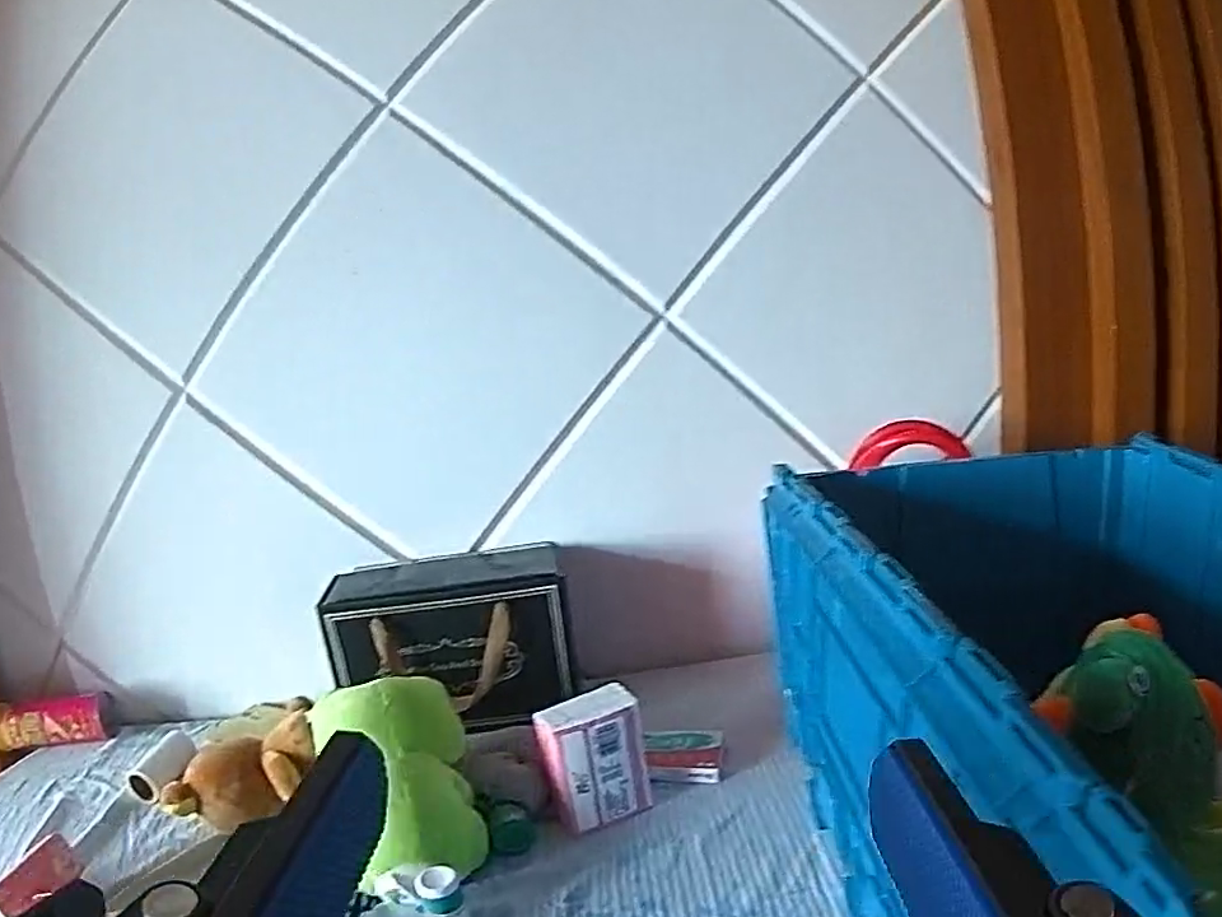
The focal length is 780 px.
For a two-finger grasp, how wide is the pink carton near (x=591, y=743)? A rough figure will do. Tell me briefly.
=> Looks like 91mm.
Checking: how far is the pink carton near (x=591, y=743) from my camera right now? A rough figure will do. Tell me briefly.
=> 672mm or so.
